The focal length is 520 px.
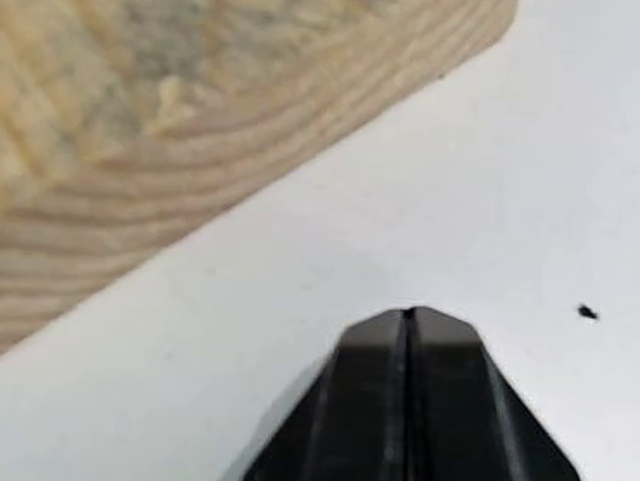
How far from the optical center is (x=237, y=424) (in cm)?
9.0

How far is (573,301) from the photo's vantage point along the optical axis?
102 millimetres

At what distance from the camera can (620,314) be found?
0.10 m

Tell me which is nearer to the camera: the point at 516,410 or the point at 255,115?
the point at 516,410

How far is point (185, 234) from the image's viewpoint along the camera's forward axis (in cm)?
11.3

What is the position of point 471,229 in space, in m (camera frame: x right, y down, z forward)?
(0.033, -0.003, 0.112)

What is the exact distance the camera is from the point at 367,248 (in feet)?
0.36

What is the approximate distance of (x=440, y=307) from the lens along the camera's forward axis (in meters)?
0.10

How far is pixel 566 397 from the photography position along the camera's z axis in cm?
9.0

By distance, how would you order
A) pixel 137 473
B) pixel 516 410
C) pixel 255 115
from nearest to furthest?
pixel 516 410, pixel 137 473, pixel 255 115

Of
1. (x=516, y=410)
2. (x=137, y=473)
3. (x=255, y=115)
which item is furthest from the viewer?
(x=255, y=115)

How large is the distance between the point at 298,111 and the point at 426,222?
0.04 meters

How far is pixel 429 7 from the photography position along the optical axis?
127mm

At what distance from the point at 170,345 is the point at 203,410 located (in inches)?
0.55

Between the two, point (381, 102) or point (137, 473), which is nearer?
point (137, 473)

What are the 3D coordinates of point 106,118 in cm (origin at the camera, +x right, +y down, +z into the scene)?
(-3.7, -2.1, 10.2)

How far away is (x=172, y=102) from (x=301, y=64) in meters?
0.03

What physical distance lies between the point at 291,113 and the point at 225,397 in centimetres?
6.0

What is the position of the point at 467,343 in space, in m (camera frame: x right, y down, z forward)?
(0.024, 0.016, 0.081)

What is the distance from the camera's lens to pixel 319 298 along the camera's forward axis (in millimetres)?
103

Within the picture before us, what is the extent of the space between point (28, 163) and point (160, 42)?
0.04 metres

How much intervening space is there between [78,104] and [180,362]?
4.9 centimetres
